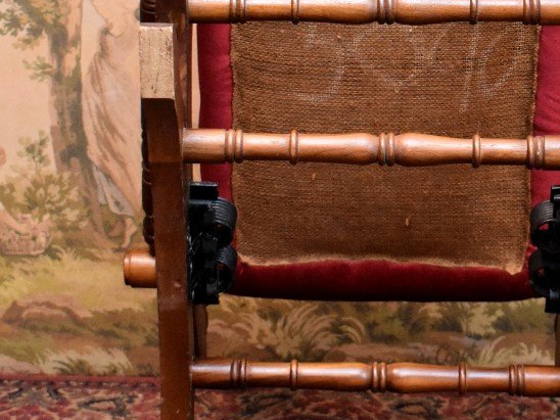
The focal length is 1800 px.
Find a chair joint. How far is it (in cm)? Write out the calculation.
Pixel: (210, 242)
Edge pixels: (208, 181), (211, 304)
Apparent span = sqrt((211 - 208)^2 + (304 - 181)^2) = 123 px
Physical span ≈ 12.1 cm
Distance from the camera = focal length * physical span / apparent span = 1800 * 12.1 / 123 = 177.1 cm
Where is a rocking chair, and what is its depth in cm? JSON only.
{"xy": [386, 13], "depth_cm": 169.2}
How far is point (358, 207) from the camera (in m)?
1.852
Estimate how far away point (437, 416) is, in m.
2.165
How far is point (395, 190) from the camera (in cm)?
184.5
